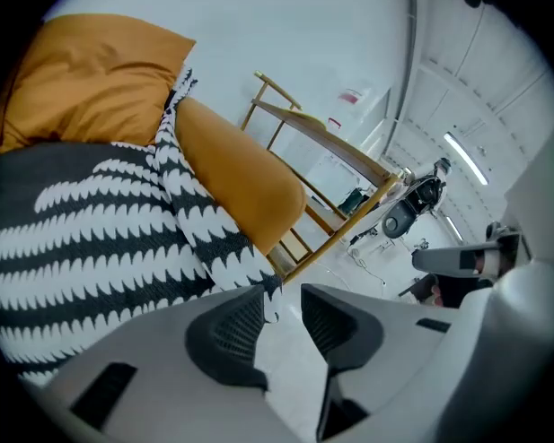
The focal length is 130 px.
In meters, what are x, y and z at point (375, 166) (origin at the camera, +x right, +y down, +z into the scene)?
(0.242, -0.137, 0.275)

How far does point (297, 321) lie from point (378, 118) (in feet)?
11.55

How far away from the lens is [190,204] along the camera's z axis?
146mm

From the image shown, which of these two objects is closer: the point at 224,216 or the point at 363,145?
the point at 224,216

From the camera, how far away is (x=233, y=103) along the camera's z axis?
1.699 ft

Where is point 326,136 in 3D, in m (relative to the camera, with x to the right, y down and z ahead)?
(0.139, -0.243, 0.336)

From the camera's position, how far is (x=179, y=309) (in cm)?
6.2

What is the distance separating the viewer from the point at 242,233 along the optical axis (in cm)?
16.3

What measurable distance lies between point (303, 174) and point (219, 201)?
2.724 feet

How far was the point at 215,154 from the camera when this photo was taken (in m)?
0.18

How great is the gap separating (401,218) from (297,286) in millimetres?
1350

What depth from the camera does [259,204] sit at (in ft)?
0.51

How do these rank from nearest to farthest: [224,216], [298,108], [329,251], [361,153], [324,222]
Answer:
[224,216], [361,153], [324,222], [298,108], [329,251]

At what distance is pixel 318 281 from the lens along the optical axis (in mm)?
900

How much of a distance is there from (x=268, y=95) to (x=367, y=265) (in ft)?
7.08

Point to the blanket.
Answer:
[101,232]

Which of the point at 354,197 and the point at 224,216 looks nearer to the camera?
the point at 224,216

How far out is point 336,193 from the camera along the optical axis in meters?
1.59
